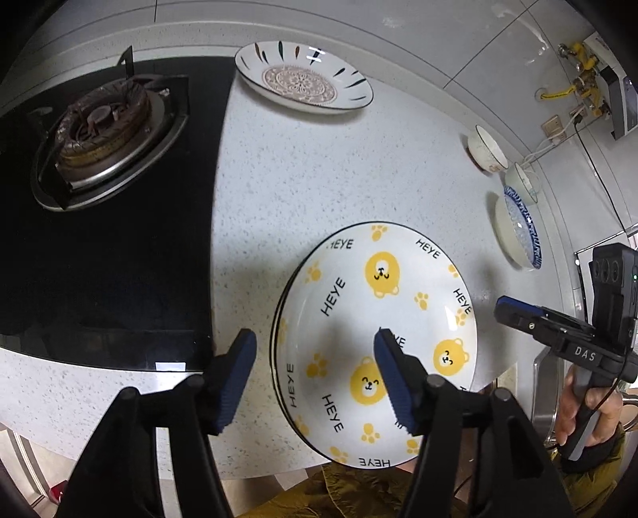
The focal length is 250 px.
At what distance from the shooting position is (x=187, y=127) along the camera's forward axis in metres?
0.186

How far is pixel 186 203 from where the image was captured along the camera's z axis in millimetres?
170

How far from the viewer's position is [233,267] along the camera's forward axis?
0.176 m

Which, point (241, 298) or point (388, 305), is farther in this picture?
point (388, 305)

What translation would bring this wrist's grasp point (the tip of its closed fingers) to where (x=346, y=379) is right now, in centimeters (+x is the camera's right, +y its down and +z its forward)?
(2.3, 4.8, 3.9)

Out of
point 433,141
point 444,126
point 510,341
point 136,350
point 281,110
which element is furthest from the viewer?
point 444,126

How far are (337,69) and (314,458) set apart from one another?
48.2cm

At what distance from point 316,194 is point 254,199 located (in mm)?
59

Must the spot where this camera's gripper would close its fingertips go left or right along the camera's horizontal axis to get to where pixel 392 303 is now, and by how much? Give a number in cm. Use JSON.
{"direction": "right", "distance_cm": 6.7}

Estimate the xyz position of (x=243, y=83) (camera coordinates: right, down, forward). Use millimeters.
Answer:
(-92, -235, 235)

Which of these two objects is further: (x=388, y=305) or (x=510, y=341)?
(x=510, y=341)

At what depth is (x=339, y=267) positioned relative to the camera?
0.179 meters

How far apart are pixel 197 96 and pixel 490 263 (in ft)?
1.492

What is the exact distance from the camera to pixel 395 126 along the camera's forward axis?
0.312 meters

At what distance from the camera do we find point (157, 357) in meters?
0.134

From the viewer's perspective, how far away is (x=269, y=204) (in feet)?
0.661

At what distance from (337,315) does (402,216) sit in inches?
5.56

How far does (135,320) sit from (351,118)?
0.329 meters

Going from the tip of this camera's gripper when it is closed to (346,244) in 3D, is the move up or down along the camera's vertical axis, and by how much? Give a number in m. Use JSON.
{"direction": "up", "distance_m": 0.053}

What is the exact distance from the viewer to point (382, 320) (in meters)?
0.197

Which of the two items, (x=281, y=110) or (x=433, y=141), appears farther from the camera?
(x=433, y=141)

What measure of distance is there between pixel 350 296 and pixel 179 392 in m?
0.143

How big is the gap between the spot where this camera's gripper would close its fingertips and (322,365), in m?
0.048

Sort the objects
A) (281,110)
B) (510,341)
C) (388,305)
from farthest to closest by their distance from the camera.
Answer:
(510,341) → (281,110) → (388,305)

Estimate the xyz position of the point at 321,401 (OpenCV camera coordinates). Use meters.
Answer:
(0.004, 0.092, 0.154)

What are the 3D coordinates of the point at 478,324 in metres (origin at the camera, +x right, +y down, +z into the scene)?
(0.210, 0.072, 0.260)

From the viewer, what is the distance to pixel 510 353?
0.282 meters
